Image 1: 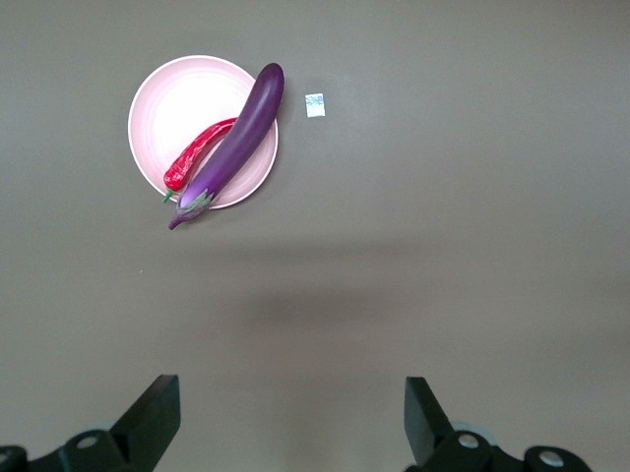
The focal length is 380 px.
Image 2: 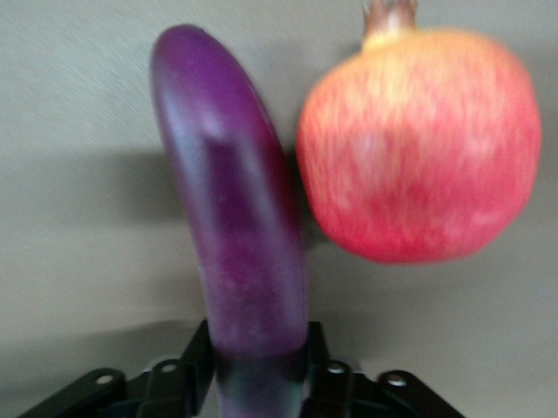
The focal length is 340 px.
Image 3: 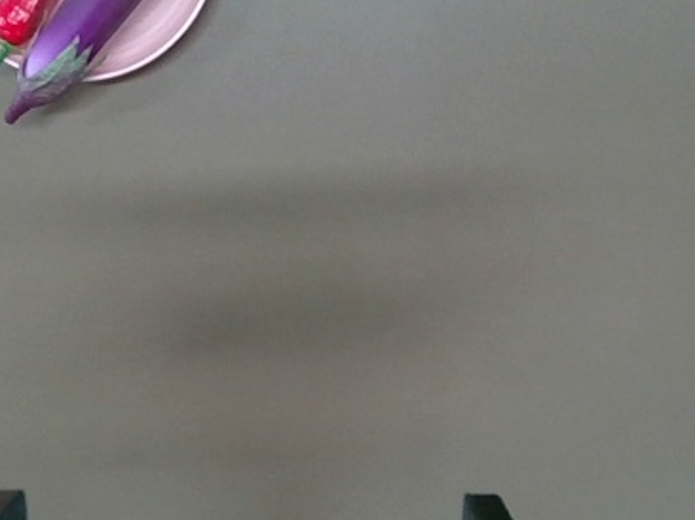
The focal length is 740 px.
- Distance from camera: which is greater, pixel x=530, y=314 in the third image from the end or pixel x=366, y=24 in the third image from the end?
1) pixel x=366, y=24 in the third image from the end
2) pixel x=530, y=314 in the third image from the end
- 2) pixel x=530, y=314 in the third image from the end
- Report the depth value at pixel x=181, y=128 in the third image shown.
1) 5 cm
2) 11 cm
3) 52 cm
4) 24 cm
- 3) 52 cm
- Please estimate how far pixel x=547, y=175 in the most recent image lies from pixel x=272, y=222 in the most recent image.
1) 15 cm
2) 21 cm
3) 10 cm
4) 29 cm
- 2) 21 cm
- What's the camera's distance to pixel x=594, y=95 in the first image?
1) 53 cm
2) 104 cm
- 1) 53 cm
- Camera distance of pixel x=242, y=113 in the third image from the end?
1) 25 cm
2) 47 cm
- 2) 47 cm
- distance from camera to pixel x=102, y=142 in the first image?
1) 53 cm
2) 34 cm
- 1) 53 cm
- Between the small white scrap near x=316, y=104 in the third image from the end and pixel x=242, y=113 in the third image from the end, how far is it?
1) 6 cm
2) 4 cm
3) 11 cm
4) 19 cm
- 3) 11 cm
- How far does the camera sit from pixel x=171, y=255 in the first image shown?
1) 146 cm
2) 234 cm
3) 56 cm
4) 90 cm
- 3) 56 cm
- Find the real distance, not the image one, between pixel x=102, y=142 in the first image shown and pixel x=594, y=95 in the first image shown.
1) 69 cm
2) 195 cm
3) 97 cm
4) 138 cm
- 1) 69 cm
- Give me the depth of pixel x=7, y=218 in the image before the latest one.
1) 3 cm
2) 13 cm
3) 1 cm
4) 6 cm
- 2) 13 cm
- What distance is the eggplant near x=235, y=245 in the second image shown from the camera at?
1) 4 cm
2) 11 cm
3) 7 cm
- 2) 11 cm
